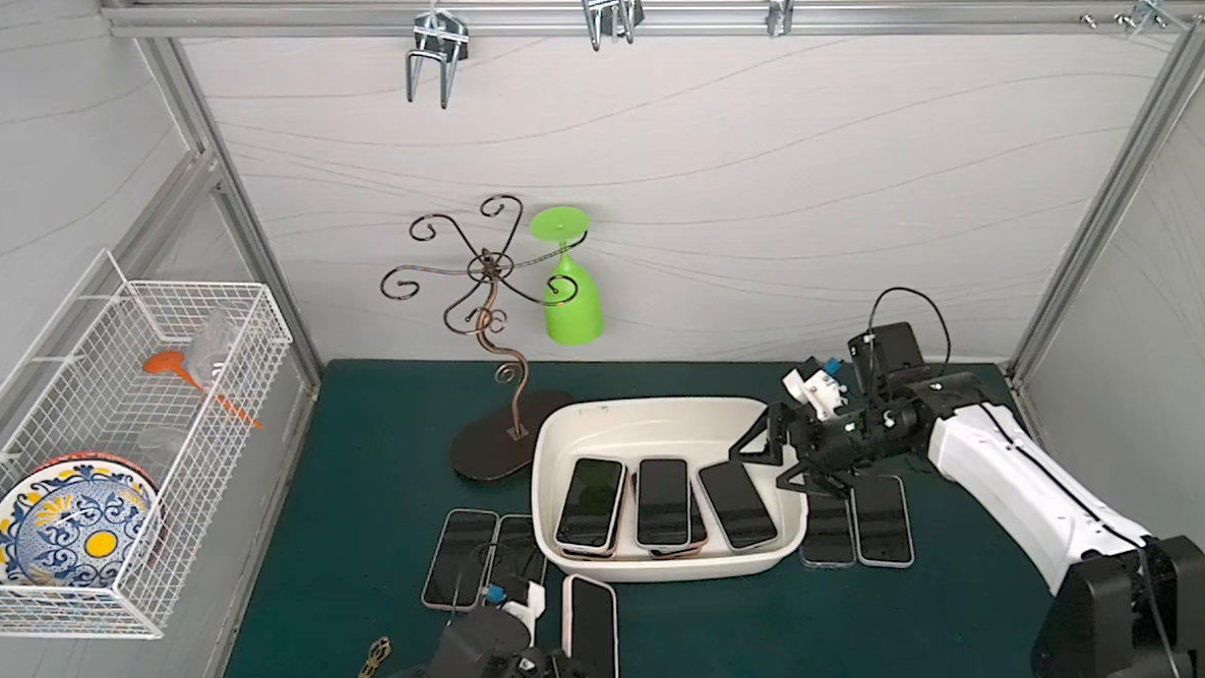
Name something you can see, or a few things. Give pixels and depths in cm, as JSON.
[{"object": "phone in white case", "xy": [819, 547], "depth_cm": 101.2}, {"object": "diagonal phone white case", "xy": [883, 532], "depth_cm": 102.3}, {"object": "metal double hook", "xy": [435, 32], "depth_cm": 79.9}, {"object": "aluminium cross rail", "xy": [126, 14], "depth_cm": 78.8}, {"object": "gold fork", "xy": [382, 650], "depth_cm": 92.8}, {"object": "green plastic goblet", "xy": [575, 309], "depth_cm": 101.2}]
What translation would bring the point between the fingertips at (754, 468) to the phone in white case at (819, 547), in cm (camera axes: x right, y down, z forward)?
11.0, 11.3, 13.9
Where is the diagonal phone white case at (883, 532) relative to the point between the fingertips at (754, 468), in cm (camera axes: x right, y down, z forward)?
20.0, 9.4, 15.0
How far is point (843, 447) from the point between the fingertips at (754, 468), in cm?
13.2
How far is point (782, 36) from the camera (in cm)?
80.5
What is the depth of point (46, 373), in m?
0.681
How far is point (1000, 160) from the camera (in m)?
0.999
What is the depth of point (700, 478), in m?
1.089
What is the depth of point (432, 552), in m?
1.004
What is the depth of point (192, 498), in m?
0.655
